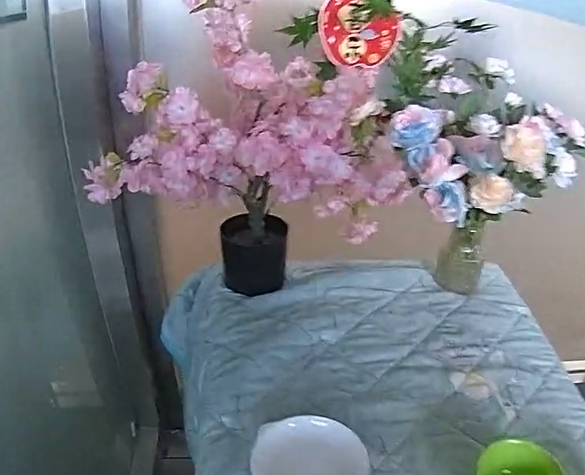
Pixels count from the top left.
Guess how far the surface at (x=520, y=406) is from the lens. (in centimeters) 67.1 centimeters
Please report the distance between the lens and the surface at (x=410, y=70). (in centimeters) 82.0 centimeters
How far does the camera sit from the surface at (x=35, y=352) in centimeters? 76.0 centimeters
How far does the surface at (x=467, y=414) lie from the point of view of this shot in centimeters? 65.8 centimeters
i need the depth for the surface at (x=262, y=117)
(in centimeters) 72.8 centimeters
